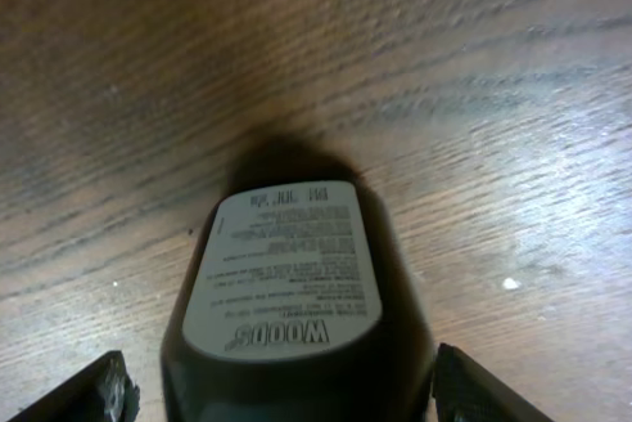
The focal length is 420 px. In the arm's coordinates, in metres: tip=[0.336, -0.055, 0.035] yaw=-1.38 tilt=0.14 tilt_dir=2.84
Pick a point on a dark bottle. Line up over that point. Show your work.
Dark bottle: at (298, 351)
Going straight down, the gripper lands at: (274, 255)
Error right in the picture ≈ 0.007 m
Error up in the picture ≈ 0.025 m, after correcting for the viewing angle (in raw pixels, the point is below the landing spot)
Picture right, in the arm's axes = (cos(yaw), sin(yaw)) = (cos(-1.38), sin(-1.38)) = (0.190, -0.982)
Picture up, in the arm's axes = (-sin(yaw), cos(yaw)) = (0.982, 0.190)
Move = error right × picture right + error up × picture up = 0.007 × (0.190, -0.982) + 0.025 × (0.982, 0.190) = (0.026, -0.002) m
New position = tip + move = (0.336, -0.055) + (0.026, -0.002) = (0.362, -0.057) m
Length of the move = √(0.026² + (-0.002)²) = 0.026 m
Already lined up (within 0.02 m)? 0.026 ≥ 0.02, so no
